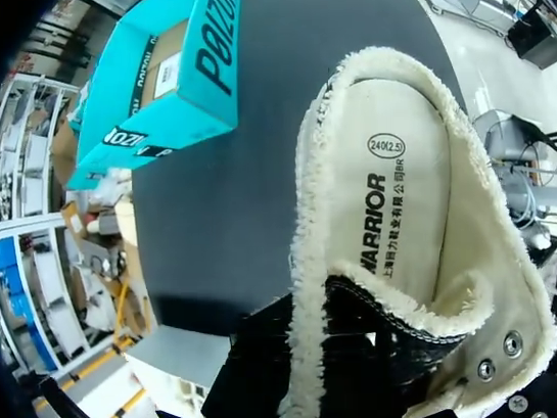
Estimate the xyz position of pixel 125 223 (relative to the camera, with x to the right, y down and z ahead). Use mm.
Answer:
(-1012, 77, 1156)

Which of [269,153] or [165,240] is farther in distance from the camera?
[165,240]

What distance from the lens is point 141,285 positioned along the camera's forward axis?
1.468 metres

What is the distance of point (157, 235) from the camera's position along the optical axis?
396mm

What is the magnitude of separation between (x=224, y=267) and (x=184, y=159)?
0.678ft

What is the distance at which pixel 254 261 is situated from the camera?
13.32 inches

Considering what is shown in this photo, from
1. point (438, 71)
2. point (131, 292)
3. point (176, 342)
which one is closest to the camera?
point (438, 71)

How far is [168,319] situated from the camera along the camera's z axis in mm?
409

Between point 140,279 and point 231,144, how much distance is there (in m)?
1.503

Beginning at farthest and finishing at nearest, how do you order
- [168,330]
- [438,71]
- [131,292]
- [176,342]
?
[131,292] → [168,330] → [176,342] → [438,71]

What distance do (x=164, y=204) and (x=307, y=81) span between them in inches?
13.48

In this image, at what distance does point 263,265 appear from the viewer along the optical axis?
335 millimetres

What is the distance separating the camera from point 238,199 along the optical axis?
341 mm

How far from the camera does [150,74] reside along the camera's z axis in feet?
1.280

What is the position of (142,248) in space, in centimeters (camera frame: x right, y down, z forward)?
(-31.0, 8.4, 41.4)

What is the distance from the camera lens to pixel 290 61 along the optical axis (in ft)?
1.006

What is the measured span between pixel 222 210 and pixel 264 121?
0.519 ft

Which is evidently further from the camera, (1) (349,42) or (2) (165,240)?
(2) (165,240)

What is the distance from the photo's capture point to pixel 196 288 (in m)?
0.376

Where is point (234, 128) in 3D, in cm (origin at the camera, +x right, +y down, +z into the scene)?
(-7.4, -13.3, 33.5)

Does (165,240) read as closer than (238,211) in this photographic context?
No

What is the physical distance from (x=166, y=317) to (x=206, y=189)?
1.051 feet

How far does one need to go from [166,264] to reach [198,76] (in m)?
0.351
